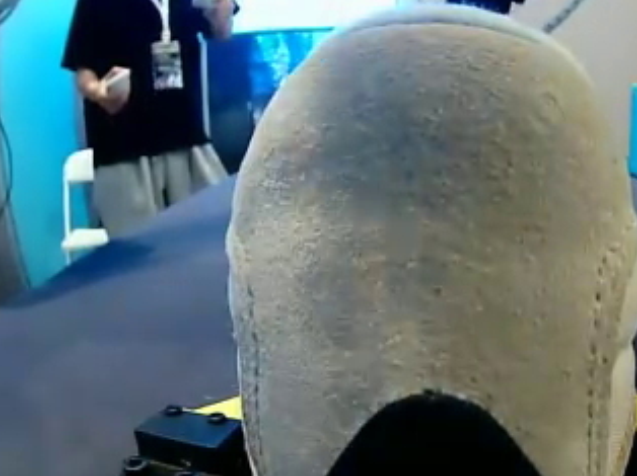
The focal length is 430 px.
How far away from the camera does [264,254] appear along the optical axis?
0.220 feet

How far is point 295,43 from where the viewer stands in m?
2.002

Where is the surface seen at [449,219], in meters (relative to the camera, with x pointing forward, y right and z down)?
(0.056, 0.018, -0.003)

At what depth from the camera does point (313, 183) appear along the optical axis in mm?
63

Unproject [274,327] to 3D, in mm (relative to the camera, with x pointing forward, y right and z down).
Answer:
(66, -7, 14)

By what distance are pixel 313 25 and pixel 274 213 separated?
1.834 meters

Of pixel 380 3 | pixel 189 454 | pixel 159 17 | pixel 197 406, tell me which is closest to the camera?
pixel 189 454

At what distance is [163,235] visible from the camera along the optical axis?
0.420m

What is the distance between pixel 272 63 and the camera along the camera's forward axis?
2049mm

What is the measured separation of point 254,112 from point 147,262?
190.9cm

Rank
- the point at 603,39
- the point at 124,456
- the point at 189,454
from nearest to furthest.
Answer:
the point at 189,454 < the point at 124,456 < the point at 603,39

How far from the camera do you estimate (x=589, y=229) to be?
0.053 m

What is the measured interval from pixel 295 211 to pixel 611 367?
0.182 feet

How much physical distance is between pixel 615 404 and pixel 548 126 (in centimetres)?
4.7

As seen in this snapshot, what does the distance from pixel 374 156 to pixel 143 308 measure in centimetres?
24.9

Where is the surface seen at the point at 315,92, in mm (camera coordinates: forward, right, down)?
(63, -1, -22)

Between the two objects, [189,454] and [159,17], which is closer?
[189,454]

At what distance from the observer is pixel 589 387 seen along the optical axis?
0.172ft

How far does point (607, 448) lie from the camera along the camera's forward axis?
0.053 m

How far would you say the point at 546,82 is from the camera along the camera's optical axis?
5.3 centimetres

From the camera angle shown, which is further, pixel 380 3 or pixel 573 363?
pixel 380 3

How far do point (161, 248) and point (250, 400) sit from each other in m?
0.343

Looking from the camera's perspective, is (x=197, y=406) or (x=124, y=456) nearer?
(x=124, y=456)
